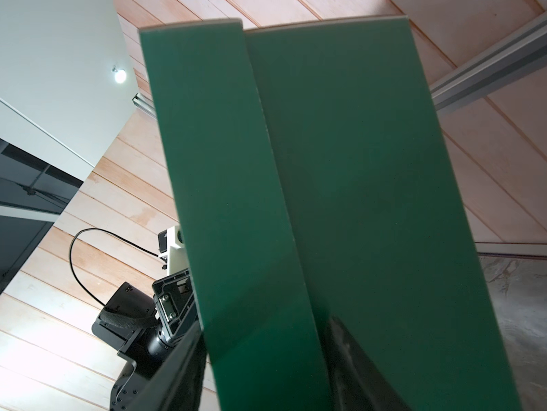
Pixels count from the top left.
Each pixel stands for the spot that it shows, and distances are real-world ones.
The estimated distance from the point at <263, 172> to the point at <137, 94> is 33.8 inches.
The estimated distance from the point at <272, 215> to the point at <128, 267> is 31.5 inches.
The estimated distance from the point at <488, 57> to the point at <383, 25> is 8.7 inches.
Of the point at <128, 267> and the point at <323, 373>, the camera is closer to the point at <323, 373>.
